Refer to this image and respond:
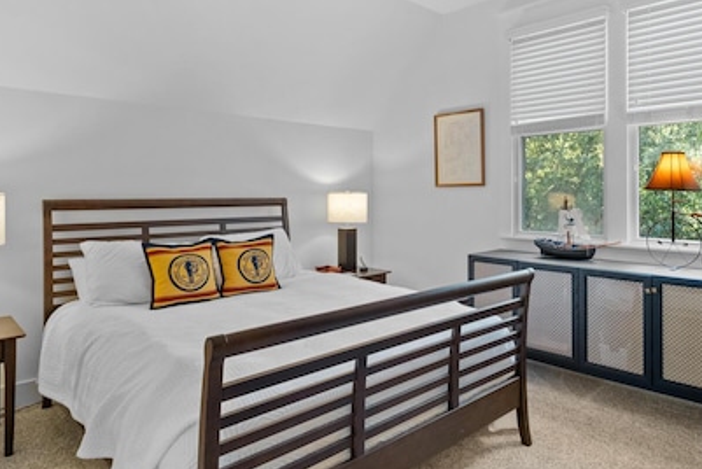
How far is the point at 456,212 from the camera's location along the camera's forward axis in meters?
4.41

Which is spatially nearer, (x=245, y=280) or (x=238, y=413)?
(x=238, y=413)

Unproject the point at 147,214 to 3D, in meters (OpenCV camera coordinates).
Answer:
(-1.41, -0.16, 3.84)

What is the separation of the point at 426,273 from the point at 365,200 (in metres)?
0.87

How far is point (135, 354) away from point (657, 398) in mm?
2929

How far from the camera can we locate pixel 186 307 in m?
3.06

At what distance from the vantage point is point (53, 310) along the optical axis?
11.3 ft

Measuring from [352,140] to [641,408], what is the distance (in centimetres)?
327

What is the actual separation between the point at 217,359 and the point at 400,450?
3.00ft

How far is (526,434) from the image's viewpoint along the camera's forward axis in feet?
8.57

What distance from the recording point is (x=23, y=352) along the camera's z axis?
348 cm

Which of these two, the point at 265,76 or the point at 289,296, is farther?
the point at 265,76

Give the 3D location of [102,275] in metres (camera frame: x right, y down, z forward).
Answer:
(-1.39, 0.22, 3.16)

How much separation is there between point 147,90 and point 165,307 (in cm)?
159

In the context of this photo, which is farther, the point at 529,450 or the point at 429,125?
the point at 429,125

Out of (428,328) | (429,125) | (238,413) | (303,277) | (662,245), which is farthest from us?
(429,125)

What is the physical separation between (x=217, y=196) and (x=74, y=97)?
1.18 metres

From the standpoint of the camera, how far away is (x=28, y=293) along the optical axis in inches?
136

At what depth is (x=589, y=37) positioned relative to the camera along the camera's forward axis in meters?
3.39

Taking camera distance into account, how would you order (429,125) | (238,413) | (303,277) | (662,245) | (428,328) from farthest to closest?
1. (429,125)
2. (303,277)
3. (662,245)
4. (428,328)
5. (238,413)

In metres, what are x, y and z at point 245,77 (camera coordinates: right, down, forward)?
(-0.79, -1.21, 3.98)

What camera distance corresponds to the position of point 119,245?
130 inches

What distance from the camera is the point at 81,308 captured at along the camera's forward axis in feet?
10.1
